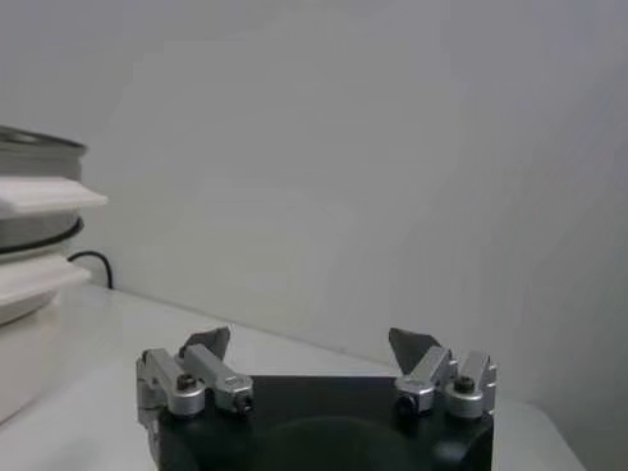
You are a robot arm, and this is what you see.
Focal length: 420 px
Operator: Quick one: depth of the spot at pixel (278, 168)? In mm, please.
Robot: 550 mm
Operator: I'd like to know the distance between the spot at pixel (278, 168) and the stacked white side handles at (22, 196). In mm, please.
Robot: 341 mm
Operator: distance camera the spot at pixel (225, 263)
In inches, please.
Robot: 23.0 in
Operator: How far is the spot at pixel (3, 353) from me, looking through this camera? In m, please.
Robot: 0.292 m
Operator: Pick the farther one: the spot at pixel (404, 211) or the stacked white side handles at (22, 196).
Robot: The spot at pixel (404, 211)
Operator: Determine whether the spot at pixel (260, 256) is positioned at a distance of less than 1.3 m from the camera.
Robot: Yes
